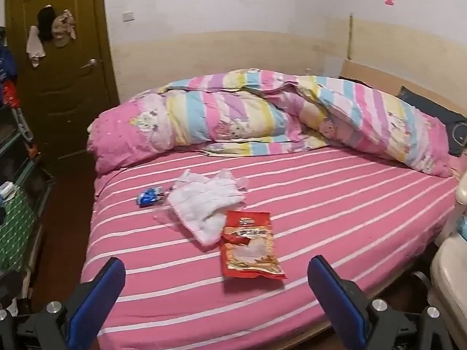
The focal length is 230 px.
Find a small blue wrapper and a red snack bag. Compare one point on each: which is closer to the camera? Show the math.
Small blue wrapper: pixel (148, 196), depth ≈ 64.1 cm
Red snack bag: pixel (249, 245), depth ≈ 49.6 cm
Comparison: 49.6 < 64.1
Answer: red snack bag
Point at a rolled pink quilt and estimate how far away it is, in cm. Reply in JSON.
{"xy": [252, 116], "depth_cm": 84.1}
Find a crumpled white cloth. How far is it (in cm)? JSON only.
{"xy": [206, 200], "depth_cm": 56.3}
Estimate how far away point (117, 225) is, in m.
0.59
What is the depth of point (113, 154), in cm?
80.2
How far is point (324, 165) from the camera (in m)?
0.78
